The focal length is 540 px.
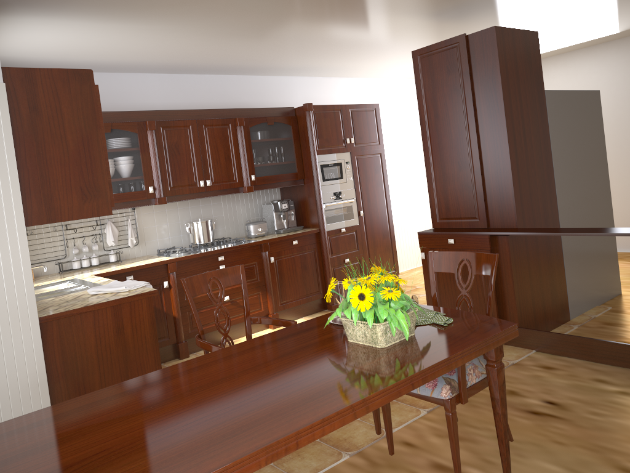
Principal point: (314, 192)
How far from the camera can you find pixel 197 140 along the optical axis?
15.5 ft

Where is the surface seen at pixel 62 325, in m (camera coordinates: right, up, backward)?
(-1.26, -0.66, -2.71)

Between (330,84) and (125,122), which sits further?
(330,84)

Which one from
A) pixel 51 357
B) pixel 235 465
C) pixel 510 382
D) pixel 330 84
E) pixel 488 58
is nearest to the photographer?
pixel 235 465

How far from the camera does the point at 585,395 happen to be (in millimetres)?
2894

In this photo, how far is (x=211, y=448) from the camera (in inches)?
47.5

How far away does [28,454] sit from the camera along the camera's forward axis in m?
1.29

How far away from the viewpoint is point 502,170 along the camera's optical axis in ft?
12.4

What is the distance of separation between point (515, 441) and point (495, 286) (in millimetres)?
1413

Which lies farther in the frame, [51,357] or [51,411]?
[51,357]

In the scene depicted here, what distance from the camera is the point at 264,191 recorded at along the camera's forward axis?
567 centimetres

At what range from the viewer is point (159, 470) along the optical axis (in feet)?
3.73

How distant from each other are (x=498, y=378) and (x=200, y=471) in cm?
109

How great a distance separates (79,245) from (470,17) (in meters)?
3.71

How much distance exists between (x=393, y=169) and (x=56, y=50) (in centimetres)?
420

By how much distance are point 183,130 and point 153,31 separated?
108cm

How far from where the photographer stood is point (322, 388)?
147 centimetres

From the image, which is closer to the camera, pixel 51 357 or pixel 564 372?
pixel 51 357

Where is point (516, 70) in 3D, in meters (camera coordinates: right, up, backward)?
(1.42, 0.86, -3.84)

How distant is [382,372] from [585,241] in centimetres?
344

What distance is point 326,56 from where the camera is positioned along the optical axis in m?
5.19

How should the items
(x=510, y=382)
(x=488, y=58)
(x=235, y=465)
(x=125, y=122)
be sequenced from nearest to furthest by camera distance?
(x=235, y=465), (x=510, y=382), (x=488, y=58), (x=125, y=122)

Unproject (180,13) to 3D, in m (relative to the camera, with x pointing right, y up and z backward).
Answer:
(-0.85, 1.13, -3.42)
